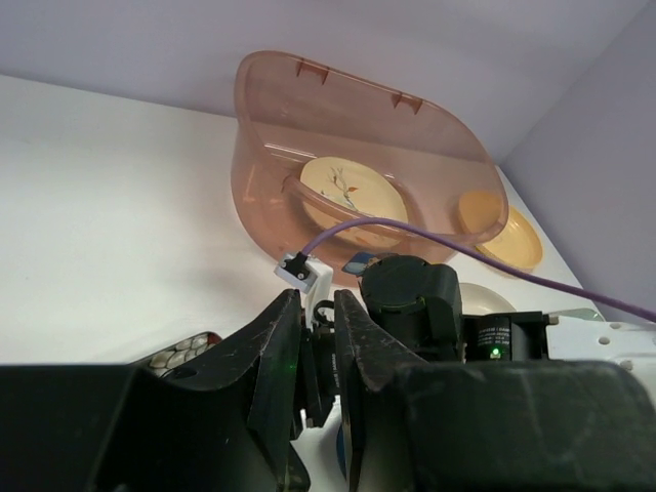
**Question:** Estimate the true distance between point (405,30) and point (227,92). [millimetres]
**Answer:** Somewhere around 313 millimetres.

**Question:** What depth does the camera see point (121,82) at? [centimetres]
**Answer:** About 60.1 centimetres.

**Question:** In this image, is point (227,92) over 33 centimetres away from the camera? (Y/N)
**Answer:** Y

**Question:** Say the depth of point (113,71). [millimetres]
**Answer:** About 584 millimetres.

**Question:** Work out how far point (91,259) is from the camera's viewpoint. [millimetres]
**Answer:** It's roughly 438 millimetres from the lens.

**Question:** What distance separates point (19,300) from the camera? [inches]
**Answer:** It's about 15.1 inches away.

